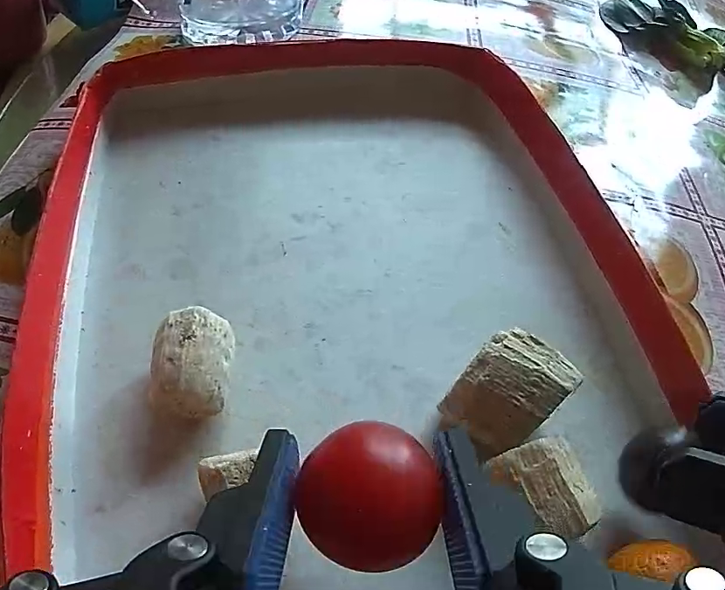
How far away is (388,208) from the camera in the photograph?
8.66 inches

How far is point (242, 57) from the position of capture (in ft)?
0.795

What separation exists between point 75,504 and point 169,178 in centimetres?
14.0

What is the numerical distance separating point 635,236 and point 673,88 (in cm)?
19.9

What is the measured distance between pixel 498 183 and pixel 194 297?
0.142 meters

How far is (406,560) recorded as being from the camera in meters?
0.101

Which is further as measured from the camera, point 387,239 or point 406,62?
point 406,62

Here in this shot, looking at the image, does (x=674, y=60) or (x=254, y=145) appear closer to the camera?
(x=254, y=145)

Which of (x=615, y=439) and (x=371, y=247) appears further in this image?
(x=371, y=247)

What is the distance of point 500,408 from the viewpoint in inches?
5.59

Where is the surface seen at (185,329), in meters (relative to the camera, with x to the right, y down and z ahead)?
(-0.051, 0.010, 0.150)

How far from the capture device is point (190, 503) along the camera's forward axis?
0.141m

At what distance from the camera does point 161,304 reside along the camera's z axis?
0.593ft

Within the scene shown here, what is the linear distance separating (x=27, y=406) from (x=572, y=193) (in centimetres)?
21.5

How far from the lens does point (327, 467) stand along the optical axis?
103 millimetres

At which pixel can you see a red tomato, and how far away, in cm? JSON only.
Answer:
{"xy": [370, 503], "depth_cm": 9.8}

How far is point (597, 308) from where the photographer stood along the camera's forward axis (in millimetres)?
196

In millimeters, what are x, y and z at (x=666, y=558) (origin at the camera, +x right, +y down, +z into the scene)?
(82, 70, 116)
